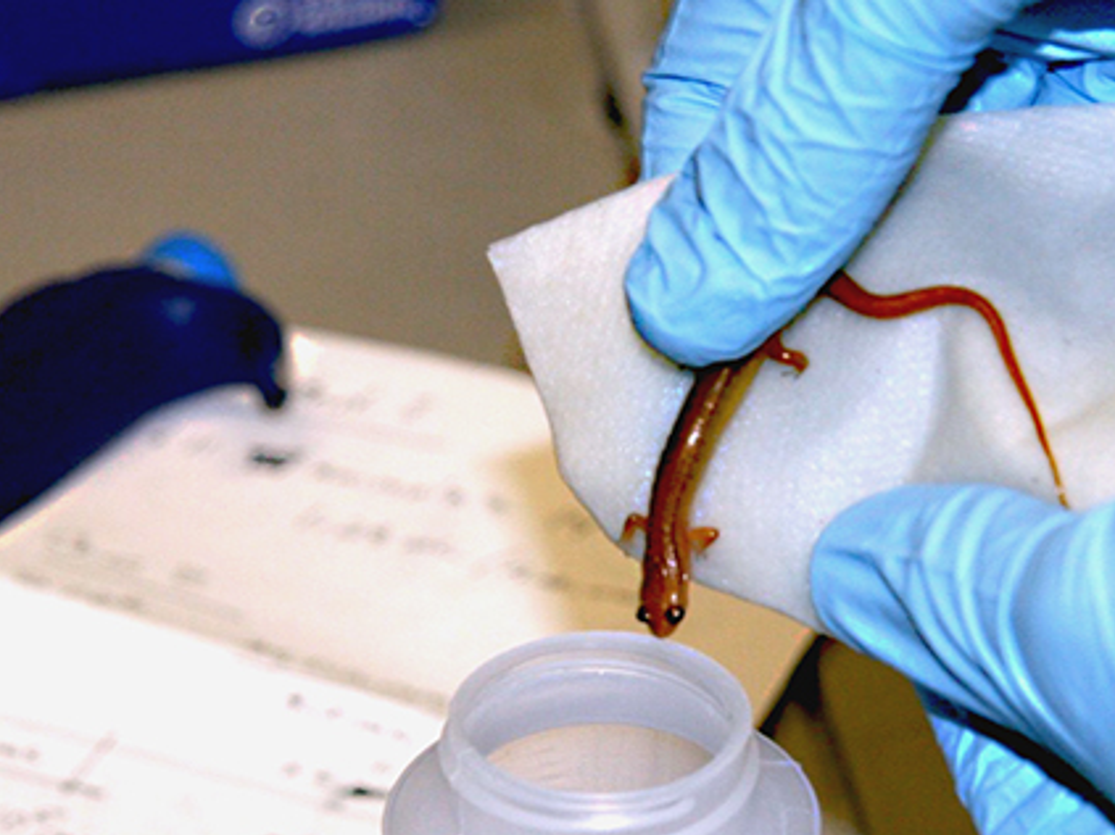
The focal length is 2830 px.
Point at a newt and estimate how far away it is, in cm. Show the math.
Location: (728, 399)
Opposite edges: (628, 536), (976, 293)
Apparent size = √((976 - 628)² + (536 - 293)²) = 424 px
Actual size ≈ 6.6 cm
Depth = focal length · actual size / apparent size = 2830 · 6.6 / 424 = 44.1 cm
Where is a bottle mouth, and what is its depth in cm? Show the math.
Location: (602, 741)
Opposite edges: (441, 736), (752, 749)
Apparent size = √((752 - 441)² + (749 - 736)²) = 311 px
Actual size ≈ 4.1 cm
Depth = focal length · actual size / apparent size = 2830 · 4.1 / 311 = 37.3 cm
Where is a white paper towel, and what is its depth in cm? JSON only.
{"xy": [913, 372], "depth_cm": 44.1}
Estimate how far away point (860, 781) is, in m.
0.52
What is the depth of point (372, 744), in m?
0.52
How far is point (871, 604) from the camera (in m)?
0.43
